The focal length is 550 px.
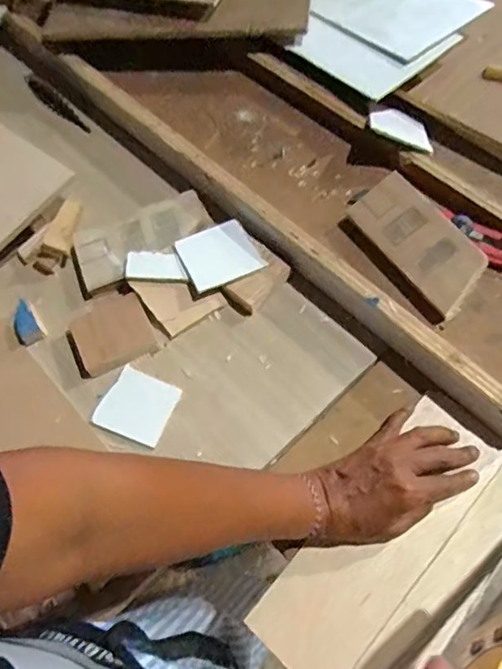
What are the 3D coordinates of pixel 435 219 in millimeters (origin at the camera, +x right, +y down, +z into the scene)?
(165, -102, 490)

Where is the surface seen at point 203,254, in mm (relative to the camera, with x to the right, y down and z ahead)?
(-45, -77, 534)

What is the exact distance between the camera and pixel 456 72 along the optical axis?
1.938ft

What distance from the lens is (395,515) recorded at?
0.40 metres

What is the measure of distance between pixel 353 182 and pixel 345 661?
1.390ft

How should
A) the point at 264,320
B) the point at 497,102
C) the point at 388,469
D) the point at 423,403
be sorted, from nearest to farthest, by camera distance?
the point at 388,469 → the point at 423,403 → the point at 264,320 → the point at 497,102

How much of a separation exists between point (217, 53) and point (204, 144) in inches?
4.31

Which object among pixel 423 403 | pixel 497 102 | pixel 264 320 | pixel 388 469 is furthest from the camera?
pixel 497 102

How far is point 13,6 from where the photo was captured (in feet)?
2.17

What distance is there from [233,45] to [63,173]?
0.764 ft

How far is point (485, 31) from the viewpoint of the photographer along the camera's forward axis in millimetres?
611

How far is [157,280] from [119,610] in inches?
11.18

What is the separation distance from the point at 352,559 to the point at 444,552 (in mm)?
70

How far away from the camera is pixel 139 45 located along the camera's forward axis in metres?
0.61

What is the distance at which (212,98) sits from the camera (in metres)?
0.61

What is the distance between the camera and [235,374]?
0.50 metres

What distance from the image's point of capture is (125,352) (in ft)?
1.68

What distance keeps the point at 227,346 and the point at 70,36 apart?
41.5 cm

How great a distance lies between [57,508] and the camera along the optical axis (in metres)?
0.25

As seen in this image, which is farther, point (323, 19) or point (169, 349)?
point (323, 19)

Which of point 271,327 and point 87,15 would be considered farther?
point 87,15

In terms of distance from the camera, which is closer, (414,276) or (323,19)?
(414,276)

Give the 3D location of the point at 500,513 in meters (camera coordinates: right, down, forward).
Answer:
(0.195, 0.140, 0.428)
